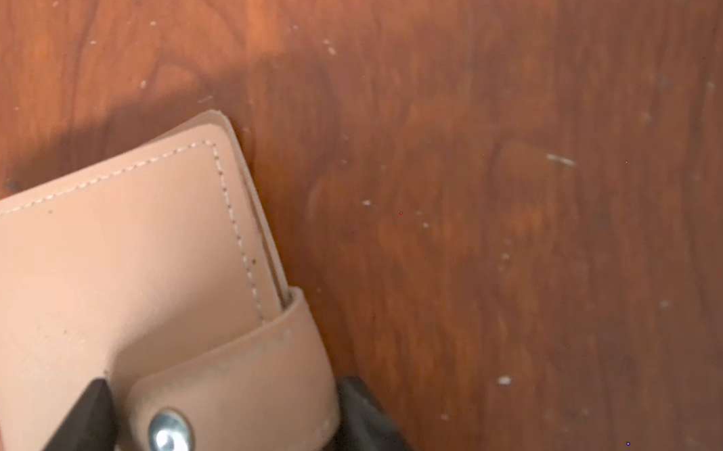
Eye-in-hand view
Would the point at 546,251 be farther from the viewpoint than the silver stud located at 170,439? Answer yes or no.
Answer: yes
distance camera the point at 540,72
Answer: approx. 10.4cm
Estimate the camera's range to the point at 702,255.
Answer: approx. 10.8cm
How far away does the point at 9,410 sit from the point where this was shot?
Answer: approx. 8.5cm
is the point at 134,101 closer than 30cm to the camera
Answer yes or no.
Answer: yes
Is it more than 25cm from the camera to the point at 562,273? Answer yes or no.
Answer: no
